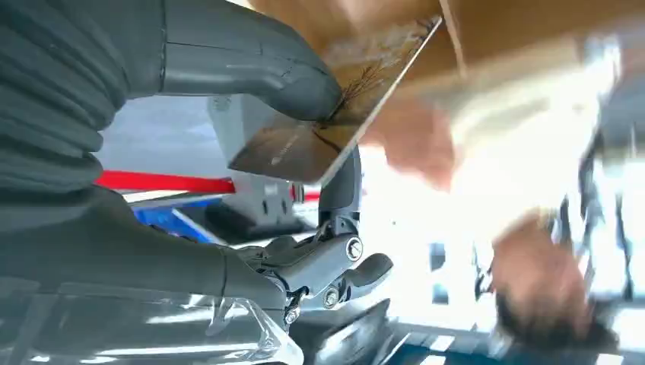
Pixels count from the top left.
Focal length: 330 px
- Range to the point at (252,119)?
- 116.5 centimetres.
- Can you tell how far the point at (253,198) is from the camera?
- 113.9 centimetres.
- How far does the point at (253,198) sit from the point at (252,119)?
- 28.0 centimetres.
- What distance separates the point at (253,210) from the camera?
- 112.8 centimetres.
